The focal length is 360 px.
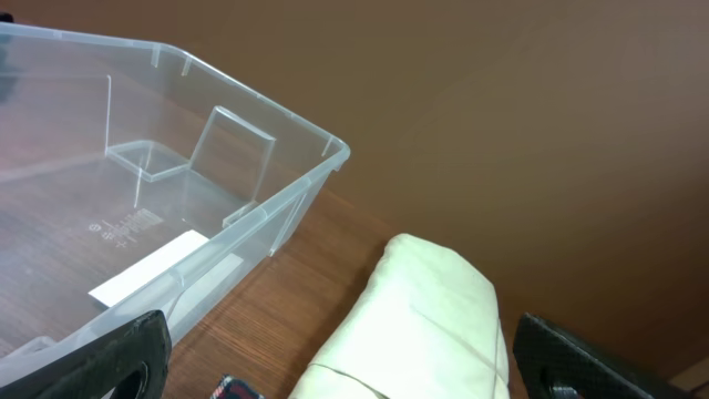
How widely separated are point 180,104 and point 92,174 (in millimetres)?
136

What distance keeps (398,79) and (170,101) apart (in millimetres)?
324

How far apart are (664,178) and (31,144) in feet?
2.528

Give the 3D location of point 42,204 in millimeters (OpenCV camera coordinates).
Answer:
(-275, 6, 317)

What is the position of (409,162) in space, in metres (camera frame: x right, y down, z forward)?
(0.095, -0.059, 0.592)

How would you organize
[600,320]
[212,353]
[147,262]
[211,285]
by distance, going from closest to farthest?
[211,285]
[212,353]
[147,262]
[600,320]

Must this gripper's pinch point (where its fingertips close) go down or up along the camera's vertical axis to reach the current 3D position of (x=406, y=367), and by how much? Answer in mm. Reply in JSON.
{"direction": "down", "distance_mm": 109}

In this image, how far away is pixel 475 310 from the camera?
1.423 feet

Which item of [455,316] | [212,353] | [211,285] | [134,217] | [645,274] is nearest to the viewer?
[211,285]

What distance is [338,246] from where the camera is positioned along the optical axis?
49.3 centimetres

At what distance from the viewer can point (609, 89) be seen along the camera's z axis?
48.9cm

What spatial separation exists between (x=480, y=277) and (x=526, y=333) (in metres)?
0.441

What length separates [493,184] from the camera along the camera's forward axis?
573mm

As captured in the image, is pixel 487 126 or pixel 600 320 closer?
pixel 487 126

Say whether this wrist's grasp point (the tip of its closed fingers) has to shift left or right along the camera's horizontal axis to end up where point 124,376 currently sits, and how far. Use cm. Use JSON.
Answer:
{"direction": "left", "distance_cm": 4.7}

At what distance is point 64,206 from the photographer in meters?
0.326

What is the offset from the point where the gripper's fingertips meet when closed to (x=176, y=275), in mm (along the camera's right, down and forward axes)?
(-74, -2, 57)

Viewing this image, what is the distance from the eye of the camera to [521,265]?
60.8 centimetres

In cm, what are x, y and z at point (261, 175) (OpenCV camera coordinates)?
(-11.4, -2.9, 46.1)

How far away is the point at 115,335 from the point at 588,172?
0.614 meters

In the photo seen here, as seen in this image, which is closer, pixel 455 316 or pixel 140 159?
pixel 455 316

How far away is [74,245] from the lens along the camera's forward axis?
29.6 centimetres

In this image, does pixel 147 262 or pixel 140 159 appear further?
pixel 140 159

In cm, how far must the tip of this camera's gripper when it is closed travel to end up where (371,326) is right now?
25.3

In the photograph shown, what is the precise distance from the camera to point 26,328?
0.750 feet

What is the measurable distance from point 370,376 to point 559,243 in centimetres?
44.5

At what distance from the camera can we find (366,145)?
0.600 meters
